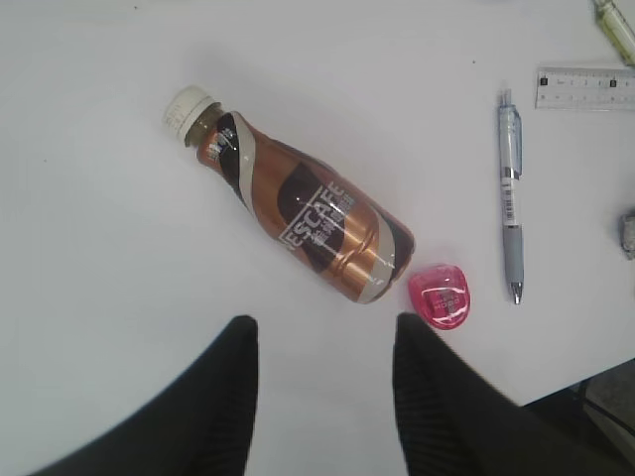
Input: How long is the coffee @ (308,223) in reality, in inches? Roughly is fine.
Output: 6 inches.
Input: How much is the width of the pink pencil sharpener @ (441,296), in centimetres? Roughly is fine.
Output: 4 centimetres.
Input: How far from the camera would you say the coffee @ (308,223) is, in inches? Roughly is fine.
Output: 11 inches.
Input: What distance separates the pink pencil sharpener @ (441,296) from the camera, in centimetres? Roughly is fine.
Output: 33 centimetres.
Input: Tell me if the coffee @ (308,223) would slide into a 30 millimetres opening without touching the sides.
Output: No.
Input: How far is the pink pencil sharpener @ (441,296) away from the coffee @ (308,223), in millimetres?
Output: 113 millimetres.
